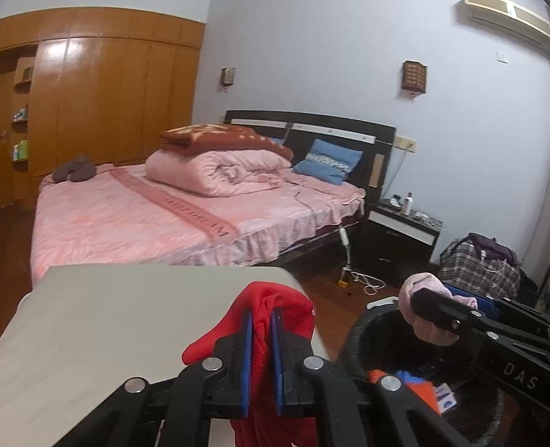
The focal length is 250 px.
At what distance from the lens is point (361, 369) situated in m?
0.283

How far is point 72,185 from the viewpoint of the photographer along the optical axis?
3.956ft

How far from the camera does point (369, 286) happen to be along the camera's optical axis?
4.885 ft

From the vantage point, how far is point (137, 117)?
105.29 inches

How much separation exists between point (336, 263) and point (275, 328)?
62.63 inches

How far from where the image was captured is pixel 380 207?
1507 millimetres

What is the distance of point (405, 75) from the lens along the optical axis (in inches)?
57.01

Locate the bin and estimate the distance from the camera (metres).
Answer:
(376, 348), 0.407 metres

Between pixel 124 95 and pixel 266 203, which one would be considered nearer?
pixel 266 203

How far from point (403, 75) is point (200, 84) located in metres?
2.656

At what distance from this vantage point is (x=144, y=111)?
2715mm

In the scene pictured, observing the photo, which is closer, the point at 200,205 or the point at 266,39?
the point at 200,205

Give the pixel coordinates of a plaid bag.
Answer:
(478,266)

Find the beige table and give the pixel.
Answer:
[118,332]

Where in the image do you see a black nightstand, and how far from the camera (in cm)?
[400,234], 142.4 cm

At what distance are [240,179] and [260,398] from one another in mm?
1248

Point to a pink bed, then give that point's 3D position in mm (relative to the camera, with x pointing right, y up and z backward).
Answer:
[179,221], at (-351, 11, -883)

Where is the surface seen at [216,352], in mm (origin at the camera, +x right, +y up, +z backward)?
(-21, -47, -82)

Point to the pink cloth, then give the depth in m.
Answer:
(405, 297), 0.150 m

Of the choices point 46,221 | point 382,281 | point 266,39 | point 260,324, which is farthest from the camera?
point 266,39

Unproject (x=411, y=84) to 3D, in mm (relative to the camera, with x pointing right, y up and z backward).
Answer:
(1000, 1041, -1437)

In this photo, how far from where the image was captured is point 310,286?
141.5cm

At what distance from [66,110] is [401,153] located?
3406 mm
